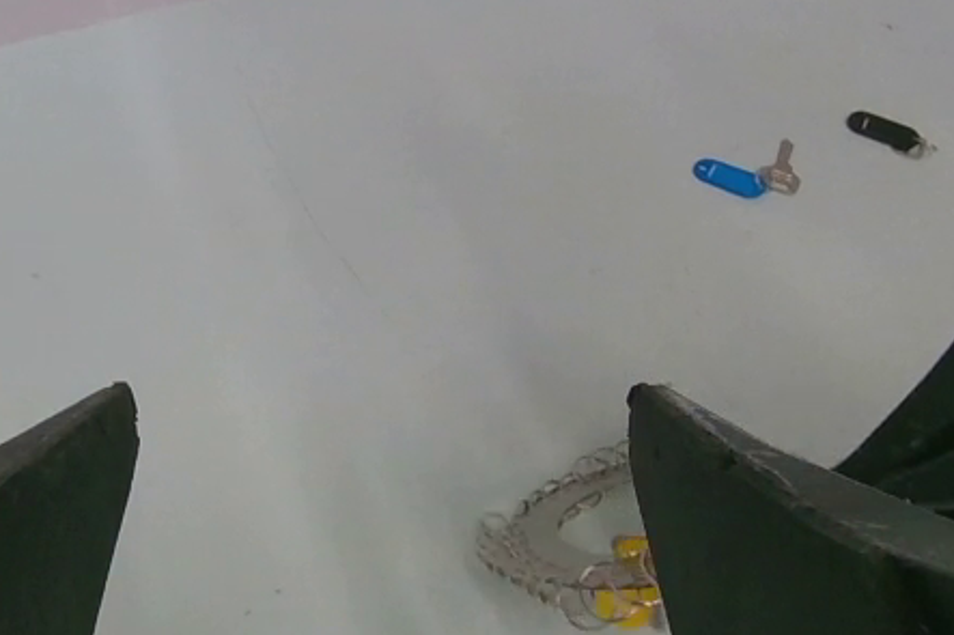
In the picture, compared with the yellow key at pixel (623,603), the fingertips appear higher.
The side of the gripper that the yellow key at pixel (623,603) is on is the right.
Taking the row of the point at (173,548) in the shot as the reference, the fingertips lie above it.
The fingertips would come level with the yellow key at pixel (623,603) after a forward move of 2.4 in.
